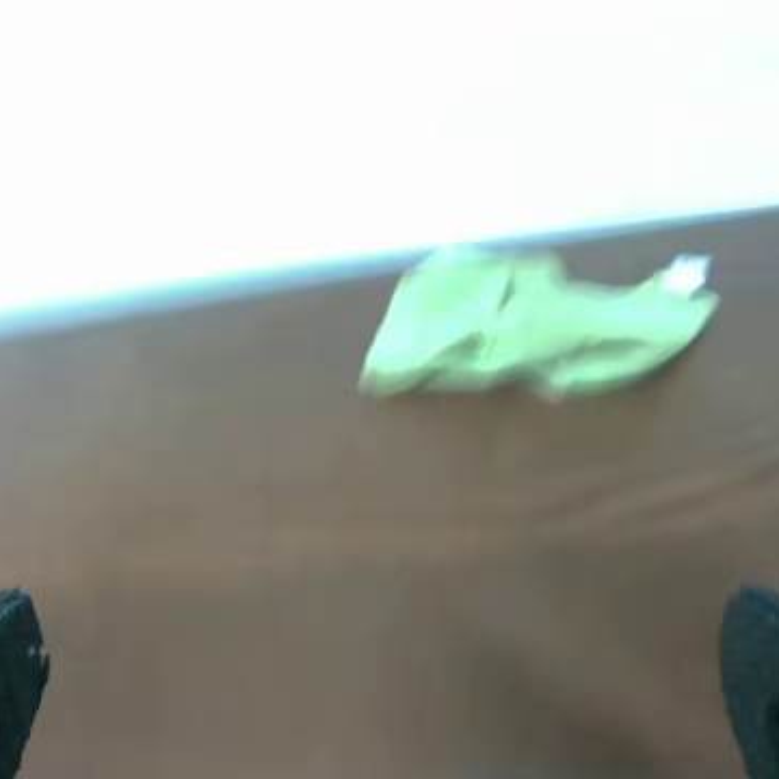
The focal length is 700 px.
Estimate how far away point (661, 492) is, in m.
0.36
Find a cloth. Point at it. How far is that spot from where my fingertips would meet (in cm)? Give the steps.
Where the fingertips would meet: pixel (368, 644), depth: about 9.5 cm
Cloth: pixel (490, 323), depth: about 49.7 cm
Ahead = object depth - fingertip depth = 49.7 - 9.5 = 40.2 cm
Right of the fingertips: about 8.5 cm
Down from the fingertips: about -7.9 cm
Straight-line distance = sqrt(ahead^2 + right^2 + down^2) = sqrt(40.2^2 + 8.5^2 + (-7.9)^2) = 41.8 cm
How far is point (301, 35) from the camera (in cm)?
55.5
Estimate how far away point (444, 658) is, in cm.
30.4
